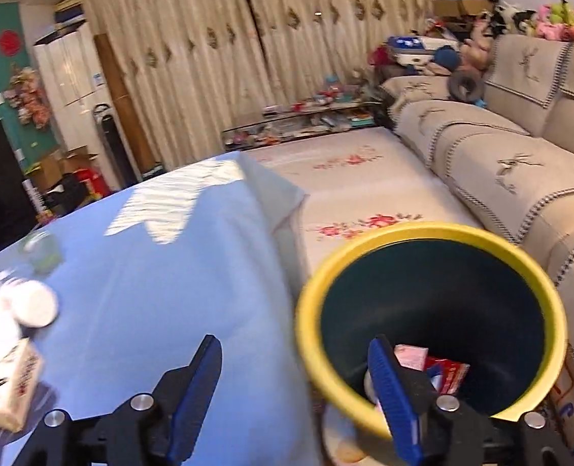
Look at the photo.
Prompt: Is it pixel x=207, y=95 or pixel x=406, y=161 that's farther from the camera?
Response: pixel x=207, y=95

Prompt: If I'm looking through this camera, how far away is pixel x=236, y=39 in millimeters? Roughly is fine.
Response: 2293

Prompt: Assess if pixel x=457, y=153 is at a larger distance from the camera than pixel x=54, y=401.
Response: Yes.

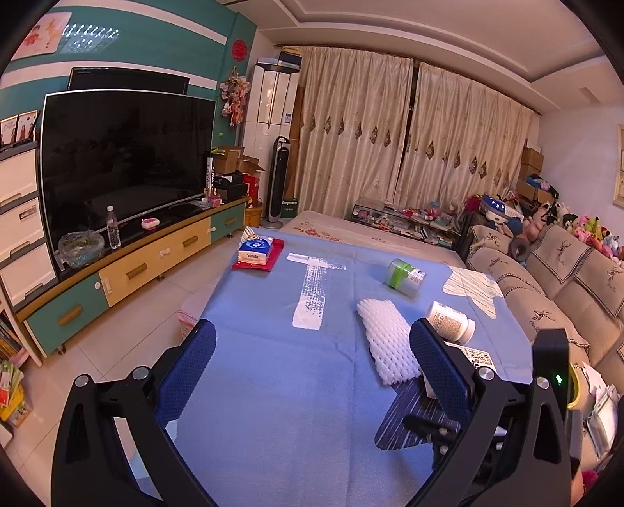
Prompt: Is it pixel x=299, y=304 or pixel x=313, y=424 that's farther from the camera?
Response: pixel x=299, y=304

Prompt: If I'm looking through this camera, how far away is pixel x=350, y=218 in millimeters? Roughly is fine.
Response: 2746

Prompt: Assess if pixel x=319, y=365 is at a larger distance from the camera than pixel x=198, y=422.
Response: Yes.

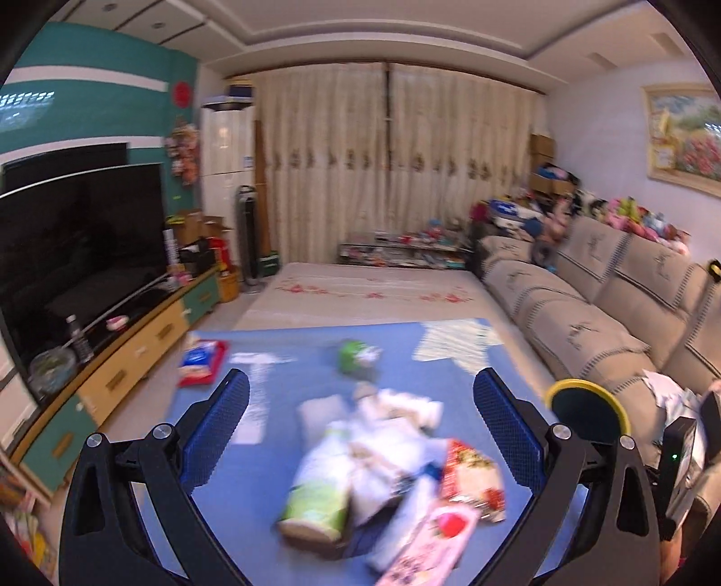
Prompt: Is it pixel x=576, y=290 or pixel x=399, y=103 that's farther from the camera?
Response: pixel x=399, y=103

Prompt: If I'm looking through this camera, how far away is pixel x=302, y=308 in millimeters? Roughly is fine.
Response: 1806

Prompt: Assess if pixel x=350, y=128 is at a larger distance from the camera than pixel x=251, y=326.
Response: Yes.

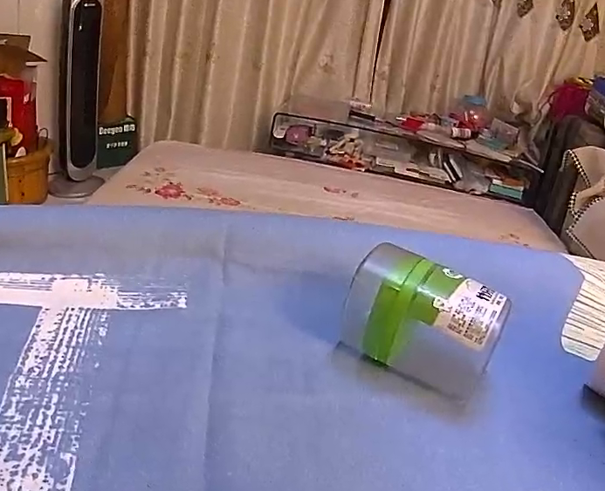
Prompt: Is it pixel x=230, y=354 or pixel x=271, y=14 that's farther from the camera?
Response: pixel x=271, y=14

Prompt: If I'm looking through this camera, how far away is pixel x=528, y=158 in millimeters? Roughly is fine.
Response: 2409

